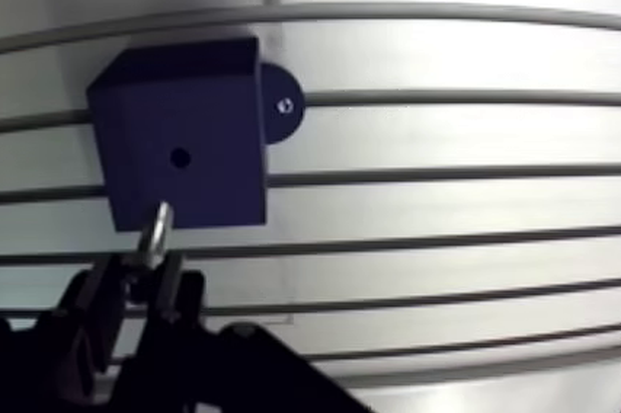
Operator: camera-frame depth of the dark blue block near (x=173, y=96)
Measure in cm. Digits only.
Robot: 23.4
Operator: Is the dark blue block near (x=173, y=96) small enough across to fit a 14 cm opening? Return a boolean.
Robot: true
